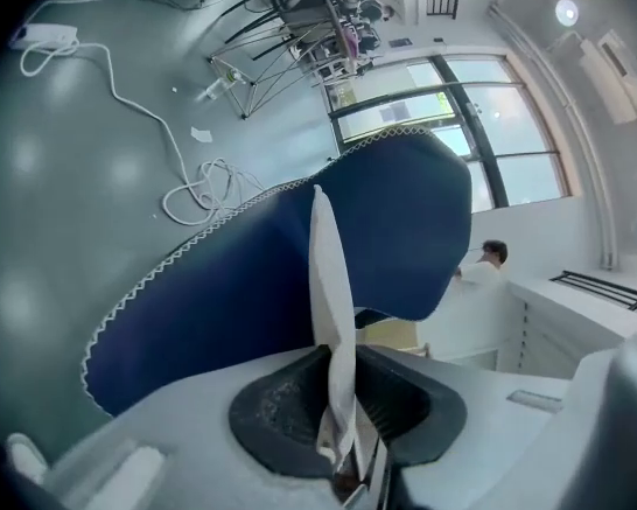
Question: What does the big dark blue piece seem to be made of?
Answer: It looks like fabric or another soft sheet material with a stitched edge.

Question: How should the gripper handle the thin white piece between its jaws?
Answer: Grip it gently and move slowly, since it looks thin and could bend or slip.

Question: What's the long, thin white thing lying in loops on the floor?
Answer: A power cord or cable

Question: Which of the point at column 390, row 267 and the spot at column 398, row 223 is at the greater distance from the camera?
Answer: The point at column 390, row 267

